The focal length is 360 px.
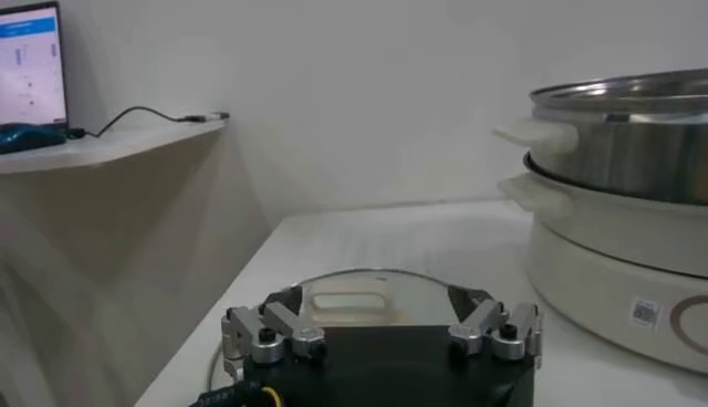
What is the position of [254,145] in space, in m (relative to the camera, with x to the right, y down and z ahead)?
(-0.209, -0.125, 0.739)

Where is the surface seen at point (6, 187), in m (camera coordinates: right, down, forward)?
(-0.807, -0.045, 0.827)

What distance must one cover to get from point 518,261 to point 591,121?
252mm

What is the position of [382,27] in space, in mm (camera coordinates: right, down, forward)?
(44, -318, 641)

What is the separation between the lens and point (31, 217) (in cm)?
84.6

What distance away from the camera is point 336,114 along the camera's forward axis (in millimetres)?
702

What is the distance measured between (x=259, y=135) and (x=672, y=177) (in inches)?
25.55

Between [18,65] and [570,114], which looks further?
[18,65]

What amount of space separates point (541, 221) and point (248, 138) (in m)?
0.567

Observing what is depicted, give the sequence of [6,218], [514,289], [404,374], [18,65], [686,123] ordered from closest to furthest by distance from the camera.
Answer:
1. [404,374]
2. [686,123]
3. [514,289]
4. [18,65]
5. [6,218]

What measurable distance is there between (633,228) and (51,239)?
110.9cm

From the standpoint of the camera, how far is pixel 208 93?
2.355 feet

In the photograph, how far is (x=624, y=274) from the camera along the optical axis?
29.5cm

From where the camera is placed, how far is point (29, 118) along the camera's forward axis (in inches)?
27.41

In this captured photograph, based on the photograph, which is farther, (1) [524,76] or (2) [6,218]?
(2) [6,218]

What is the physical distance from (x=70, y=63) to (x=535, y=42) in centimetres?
90.3

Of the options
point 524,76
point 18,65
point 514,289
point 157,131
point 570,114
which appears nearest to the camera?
point 570,114

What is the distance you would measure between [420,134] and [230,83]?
383mm

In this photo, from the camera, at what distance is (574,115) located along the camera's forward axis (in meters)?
0.296

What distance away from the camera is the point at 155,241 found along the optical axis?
830 mm

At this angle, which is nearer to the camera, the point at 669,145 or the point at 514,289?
the point at 669,145

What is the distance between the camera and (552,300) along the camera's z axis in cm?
37.3

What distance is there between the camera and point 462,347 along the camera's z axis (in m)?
0.154
